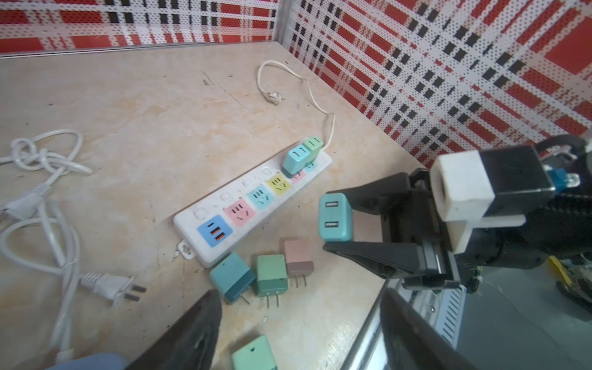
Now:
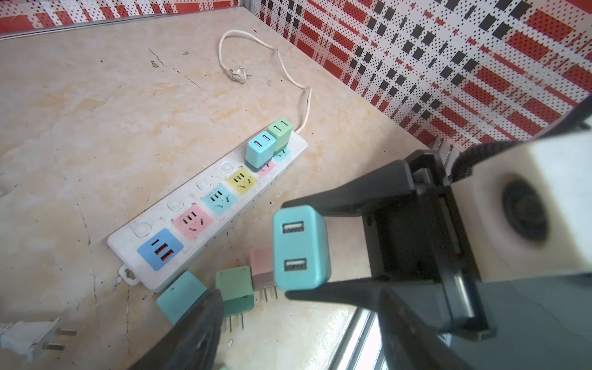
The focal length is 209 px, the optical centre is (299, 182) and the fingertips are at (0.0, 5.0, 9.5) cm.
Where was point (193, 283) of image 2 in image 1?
[239, 262]
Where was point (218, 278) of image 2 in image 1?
[259, 261]
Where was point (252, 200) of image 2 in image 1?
[286, 202]
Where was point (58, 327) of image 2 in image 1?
[133, 283]
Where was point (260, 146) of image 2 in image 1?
[297, 156]
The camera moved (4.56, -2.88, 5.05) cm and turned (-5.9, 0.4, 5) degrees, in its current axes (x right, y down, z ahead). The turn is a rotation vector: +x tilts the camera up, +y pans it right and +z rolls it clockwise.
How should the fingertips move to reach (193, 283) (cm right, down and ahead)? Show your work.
In image 1: (239, 262)
Lens distortion: small
Without the rotation = (239, 262) rotated by (5.9, -0.4, -5) degrees = (246, 243)
Disparity in x = 246 - 193 = 53 px
Pixels from centre = 246 - 299 = -53 px
Depth = (focal length · move right - pixels from centre · move ahead) / disparity = (209 · 4.56 - (-53) · 5.05) / 53 = (953.04 - (-267.65)) / 53 = 1220.69 / 53 = 23.0 cm
Right of the camera ≈ -11.7 cm
Down from the camera ≈ 10.4 cm
From the fingertips = (right, down, depth) - fingertips = (-11.7, 10.4, 23.0) - (0.0, 5.0, 9.5) = (-11.7, 5.4, 13.5) cm
Would closing now pinch that exact spot? no
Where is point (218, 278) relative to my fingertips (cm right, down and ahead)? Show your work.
In image 1: (259, 261)
Lens distortion: small
Without the rotation = (259, 261) rotated by (5.9, -0.4, -5) degrees = (265, 240)
Disparity in x = 265 - 218 = 47 px
Pixels from centre = 265 - 299 = -34 px
Depth = (focal length · move right - pixels from centre · move ahead) / disparity = (209 · 4.56 - (-34) · 5.05) / 47 = (953.04 - (-171.7)) / 47 = 1124.74 / 47 = 23.9 cm
Right of the camera ≈ -9.2 cm
Down from the camera ≈ 10.3 cm
From the fingertips = (right, down, depth) - fingertips = (-9.2, 10.3, 23.9) - (0.0, 5.0, 9.5) = (-9.2, 5.3, 14.4) cm
Would closing now pinch that exact spot? no
